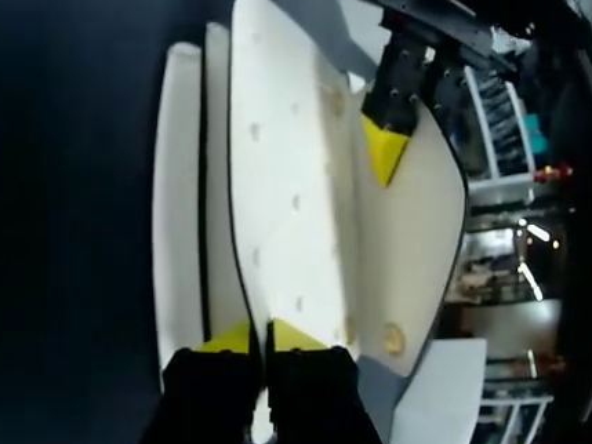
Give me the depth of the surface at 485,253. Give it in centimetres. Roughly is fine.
332 cm
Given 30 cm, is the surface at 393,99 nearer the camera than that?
yes
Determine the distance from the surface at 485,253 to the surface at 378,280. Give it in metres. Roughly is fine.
4.03 m
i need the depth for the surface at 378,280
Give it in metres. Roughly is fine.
0.18 m
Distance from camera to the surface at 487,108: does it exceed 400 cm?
no
